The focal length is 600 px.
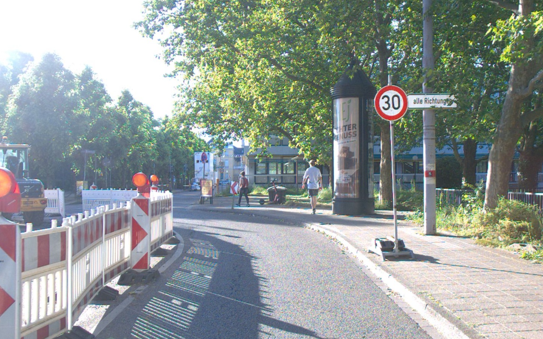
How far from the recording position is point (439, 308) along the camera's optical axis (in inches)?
256

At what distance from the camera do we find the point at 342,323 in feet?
21.0

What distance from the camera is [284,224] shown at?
18520mm

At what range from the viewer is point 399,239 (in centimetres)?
1304

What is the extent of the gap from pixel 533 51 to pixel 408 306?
581 centimetres

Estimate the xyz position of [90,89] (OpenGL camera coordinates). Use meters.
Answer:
(-14.16, 5.95, -47.52)

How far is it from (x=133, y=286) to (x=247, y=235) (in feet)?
24.7

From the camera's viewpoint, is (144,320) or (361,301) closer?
(144,320)

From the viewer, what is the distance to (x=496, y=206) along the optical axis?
13.3 m

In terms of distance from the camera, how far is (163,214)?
488 inches

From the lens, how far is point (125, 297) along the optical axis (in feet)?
24.9

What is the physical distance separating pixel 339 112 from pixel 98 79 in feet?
102

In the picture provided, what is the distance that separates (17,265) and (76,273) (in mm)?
1599

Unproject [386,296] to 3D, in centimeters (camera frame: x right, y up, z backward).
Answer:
(150, -157, -776)

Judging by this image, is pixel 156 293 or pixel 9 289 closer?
pixel 9 289

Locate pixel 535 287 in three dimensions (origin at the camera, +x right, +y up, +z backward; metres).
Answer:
(3.18, -1.36, -7.19)

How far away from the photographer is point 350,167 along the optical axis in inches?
836

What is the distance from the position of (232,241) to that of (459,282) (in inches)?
289

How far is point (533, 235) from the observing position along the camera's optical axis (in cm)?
1190

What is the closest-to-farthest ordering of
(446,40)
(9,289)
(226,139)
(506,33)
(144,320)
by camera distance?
(9,289)
(144,320)
(506,33)
(446,40)
(226,139)

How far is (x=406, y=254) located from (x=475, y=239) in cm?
249

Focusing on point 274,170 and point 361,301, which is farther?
point 274,170

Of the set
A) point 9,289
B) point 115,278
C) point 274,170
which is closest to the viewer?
point 9,289
